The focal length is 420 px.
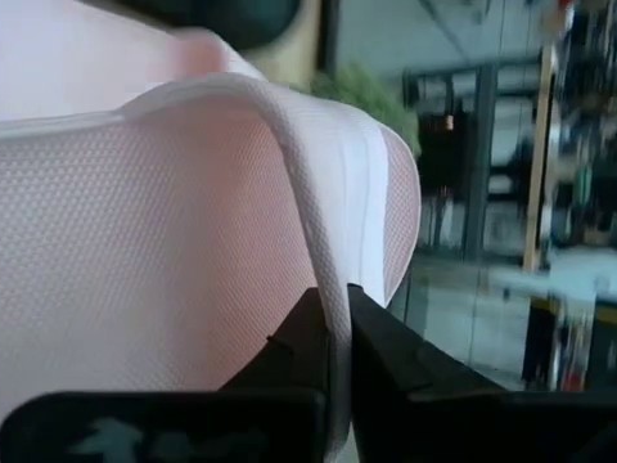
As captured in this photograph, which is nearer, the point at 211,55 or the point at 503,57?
the point at 211,55

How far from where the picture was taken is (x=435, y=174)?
245.6cm

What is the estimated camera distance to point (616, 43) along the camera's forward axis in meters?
2.77

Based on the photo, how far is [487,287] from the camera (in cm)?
258.6

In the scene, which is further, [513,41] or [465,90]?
[513,41]

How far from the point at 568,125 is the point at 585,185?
1.388ft

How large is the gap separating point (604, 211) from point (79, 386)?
10.277 feet

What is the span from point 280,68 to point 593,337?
2.59 metres

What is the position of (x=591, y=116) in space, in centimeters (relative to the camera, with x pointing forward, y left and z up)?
(273.7, -181.2, 73.7)

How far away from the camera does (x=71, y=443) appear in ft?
0.12

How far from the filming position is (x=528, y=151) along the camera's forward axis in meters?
2.45

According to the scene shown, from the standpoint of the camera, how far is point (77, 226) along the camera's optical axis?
0.350 feet

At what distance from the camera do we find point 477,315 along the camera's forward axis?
2.69 m

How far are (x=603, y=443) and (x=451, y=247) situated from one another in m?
2.63

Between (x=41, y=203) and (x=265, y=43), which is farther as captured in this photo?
(x=265, y=43)

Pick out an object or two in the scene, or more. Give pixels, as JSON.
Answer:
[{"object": "pink slide", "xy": [315, 263]}]

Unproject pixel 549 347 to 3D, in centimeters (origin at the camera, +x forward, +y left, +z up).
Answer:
(241.9, -137.0, -66.3)

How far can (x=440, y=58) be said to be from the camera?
332.8 centimetres
